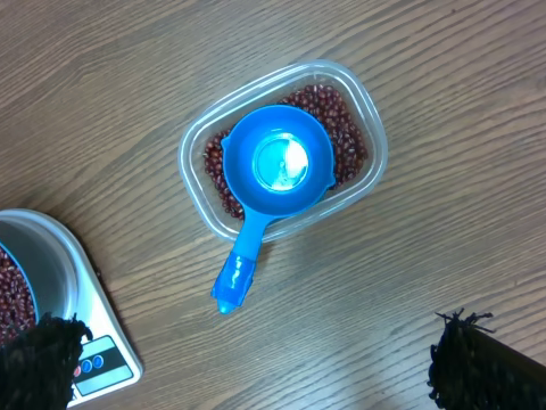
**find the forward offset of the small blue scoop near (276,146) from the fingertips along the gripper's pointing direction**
The small blue scoop near (276,146): 23.5 centimetres.

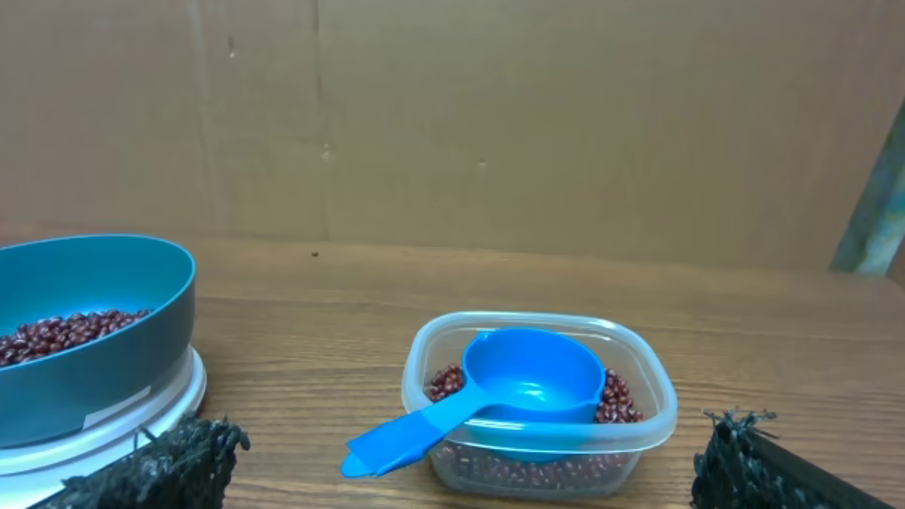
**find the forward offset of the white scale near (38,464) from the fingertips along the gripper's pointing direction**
The white scale near (38,464): 11.9 centimetres.

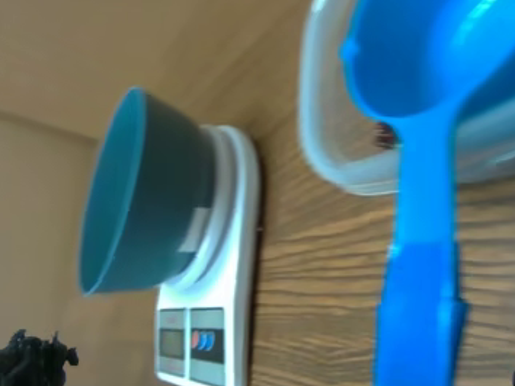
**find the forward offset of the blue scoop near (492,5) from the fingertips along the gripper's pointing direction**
The blue scoop near (492,5): 12.2 centimetres.

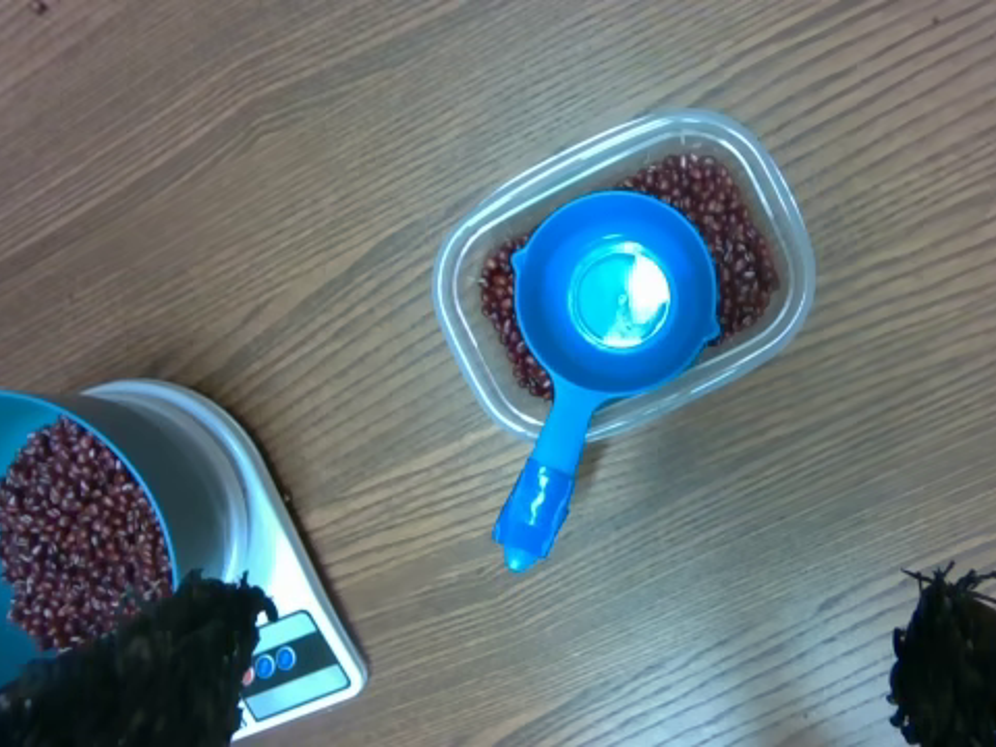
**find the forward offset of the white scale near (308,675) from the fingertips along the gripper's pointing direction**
The white scale near (308,675): 20.7 centimetres.

